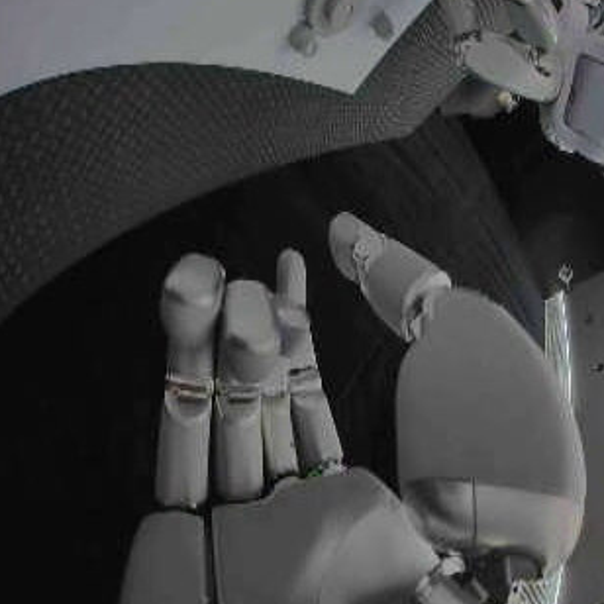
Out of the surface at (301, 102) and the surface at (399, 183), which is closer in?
The surface at (301, 102).
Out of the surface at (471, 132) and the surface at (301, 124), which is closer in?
The surface at (301, 124).
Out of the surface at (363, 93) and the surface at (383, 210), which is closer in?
The surface at (363, 93).
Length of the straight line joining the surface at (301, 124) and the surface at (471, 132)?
Around 92.7 inches.
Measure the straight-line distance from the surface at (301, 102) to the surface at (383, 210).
Around 35.5 inches.
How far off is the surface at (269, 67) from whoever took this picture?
Around 8.2 inches.
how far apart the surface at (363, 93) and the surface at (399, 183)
Around 37.6 inches.
